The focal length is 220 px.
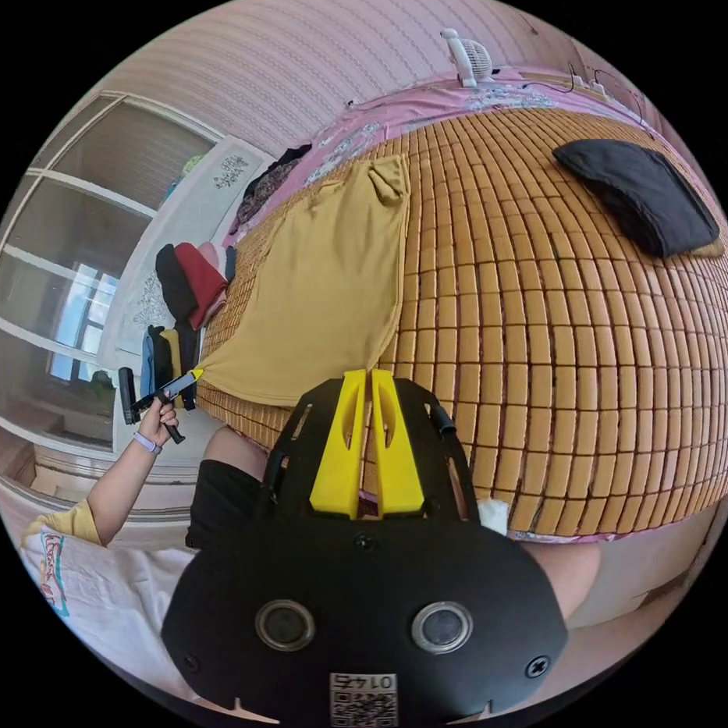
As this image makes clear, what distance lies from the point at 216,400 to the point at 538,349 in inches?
30.57

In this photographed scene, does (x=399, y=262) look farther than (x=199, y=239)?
No

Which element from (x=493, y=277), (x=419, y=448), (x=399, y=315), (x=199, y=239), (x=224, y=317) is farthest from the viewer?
(x=199, y=239)

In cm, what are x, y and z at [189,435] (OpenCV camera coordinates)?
(-126.6, 50.3, 124.3)

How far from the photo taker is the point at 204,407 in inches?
26.49

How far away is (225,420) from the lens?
21.00 inches

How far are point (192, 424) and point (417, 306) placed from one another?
5.643 feet

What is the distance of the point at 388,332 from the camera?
0.286 m

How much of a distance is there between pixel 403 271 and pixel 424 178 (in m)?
0.246

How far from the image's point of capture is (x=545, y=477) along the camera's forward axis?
5.84 inches

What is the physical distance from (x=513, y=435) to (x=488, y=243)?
0.775 ft

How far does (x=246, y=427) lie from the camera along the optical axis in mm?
454

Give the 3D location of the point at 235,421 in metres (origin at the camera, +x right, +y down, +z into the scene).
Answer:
(-0.331, 0.146, 0.494)

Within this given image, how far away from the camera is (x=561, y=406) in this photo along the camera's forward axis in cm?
15.7

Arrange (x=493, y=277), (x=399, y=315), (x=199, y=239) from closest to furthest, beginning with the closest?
(x=493, y=277) → (x=399, y=315) → (x=199, y=239)

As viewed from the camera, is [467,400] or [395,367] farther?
[395,367]

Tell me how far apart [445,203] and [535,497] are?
42.2 cm

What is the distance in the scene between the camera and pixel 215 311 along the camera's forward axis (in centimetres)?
81.7

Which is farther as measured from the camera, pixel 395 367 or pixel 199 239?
pixel 199 239

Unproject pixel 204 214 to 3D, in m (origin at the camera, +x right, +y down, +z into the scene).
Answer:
(-1.124, -1.058, 1.083)

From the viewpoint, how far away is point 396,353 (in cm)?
27.9

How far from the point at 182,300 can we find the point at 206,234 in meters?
0.817

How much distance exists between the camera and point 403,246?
311 millimetres
